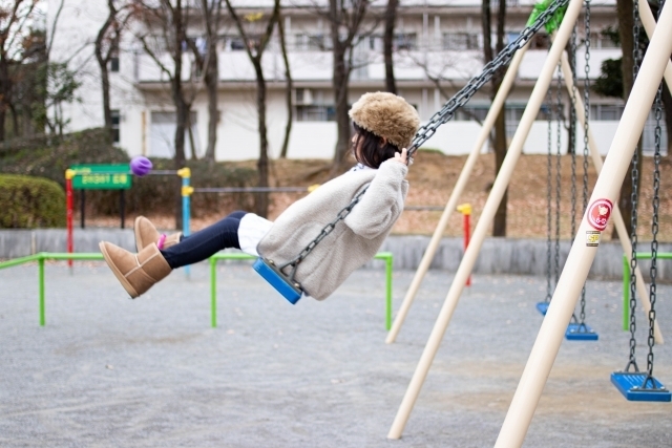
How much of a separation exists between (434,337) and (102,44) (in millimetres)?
20927

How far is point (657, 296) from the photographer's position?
10.5 m

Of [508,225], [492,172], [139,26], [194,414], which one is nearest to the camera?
[194,414]

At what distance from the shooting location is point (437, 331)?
189 inches

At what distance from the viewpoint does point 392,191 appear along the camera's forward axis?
369 centimetres

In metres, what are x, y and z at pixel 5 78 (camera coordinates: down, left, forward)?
(-3.29, 7.45, 19.67)

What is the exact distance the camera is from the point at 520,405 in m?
2.74

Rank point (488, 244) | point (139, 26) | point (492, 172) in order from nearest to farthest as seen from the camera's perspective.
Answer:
point (488, 244) → point (492, 172) → point (139, 26)

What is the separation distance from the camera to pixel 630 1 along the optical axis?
11562 mm

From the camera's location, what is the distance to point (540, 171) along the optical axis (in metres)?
20.4

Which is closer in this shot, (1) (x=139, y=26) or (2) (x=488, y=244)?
(2) (x=488, y=244)

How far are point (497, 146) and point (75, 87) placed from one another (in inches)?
565

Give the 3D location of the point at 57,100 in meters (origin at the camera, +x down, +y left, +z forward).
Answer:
(-3.50, 7.87, 24.62)

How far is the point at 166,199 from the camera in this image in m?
17.3

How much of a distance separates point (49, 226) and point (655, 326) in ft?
34.9

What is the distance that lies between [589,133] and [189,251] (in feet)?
14.1

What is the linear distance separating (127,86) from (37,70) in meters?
5.35

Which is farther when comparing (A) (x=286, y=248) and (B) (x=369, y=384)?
(B) (x=369, y=384)

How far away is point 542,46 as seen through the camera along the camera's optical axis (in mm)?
25031

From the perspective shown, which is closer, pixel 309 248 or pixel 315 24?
pixel 309 248

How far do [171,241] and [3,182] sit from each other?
11130mm

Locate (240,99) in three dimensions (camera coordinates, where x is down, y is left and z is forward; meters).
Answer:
(-4.26, 3.24, 29.75)

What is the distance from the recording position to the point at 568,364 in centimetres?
660
